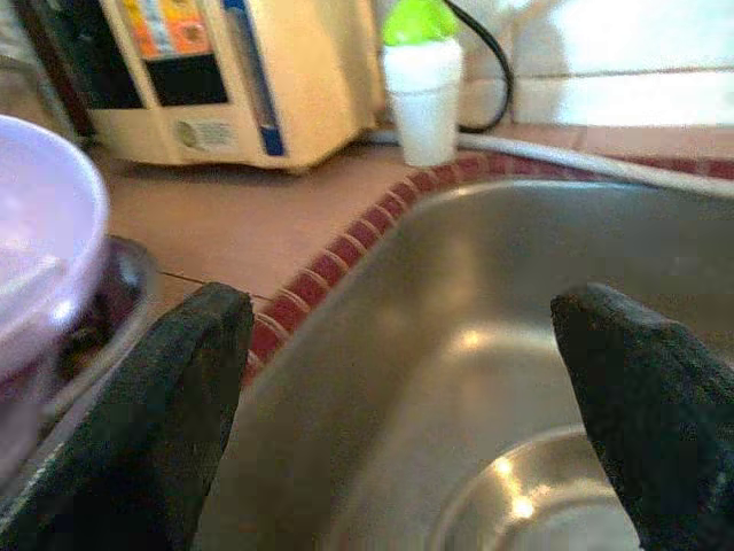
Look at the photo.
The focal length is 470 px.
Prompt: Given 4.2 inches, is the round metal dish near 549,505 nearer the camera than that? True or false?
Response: false

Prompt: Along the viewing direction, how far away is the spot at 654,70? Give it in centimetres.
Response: 31.5 centimetres

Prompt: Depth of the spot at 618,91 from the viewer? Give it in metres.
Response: 0.330 metres

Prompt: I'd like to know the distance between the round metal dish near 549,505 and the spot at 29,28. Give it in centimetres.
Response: 48.4 centimetres

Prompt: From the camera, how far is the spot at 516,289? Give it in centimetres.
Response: 33.9 centimetres

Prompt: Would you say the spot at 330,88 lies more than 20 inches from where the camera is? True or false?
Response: false

